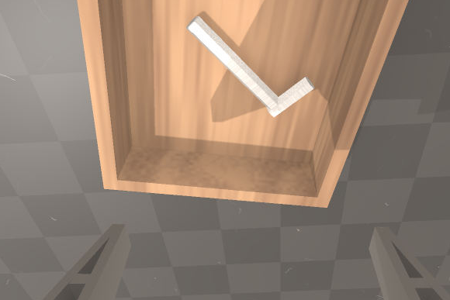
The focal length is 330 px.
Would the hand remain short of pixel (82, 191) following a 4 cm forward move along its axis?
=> yes
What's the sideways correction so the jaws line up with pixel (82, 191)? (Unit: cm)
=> 8.7 cm left
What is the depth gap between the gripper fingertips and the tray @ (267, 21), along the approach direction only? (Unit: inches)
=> 2.0 in
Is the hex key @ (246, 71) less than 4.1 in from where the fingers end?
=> yes
